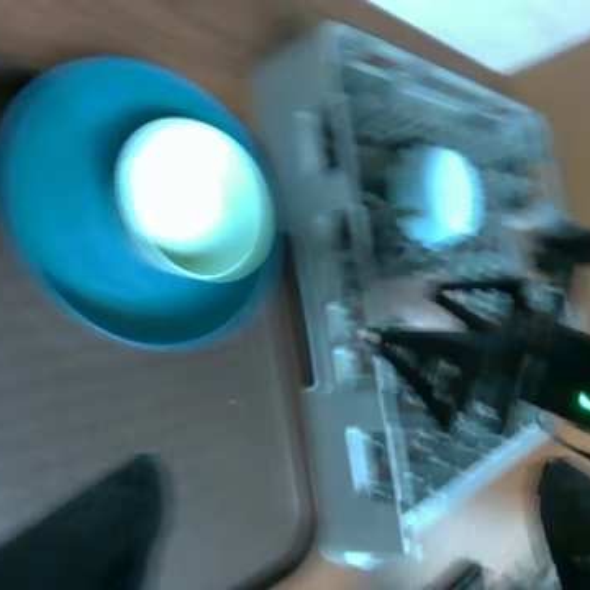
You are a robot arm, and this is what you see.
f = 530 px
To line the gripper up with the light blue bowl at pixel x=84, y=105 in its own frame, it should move 18.2 centimetres left and 3.0 centimetres up.
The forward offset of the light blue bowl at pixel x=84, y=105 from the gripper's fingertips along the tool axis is 31.5 centimetres.
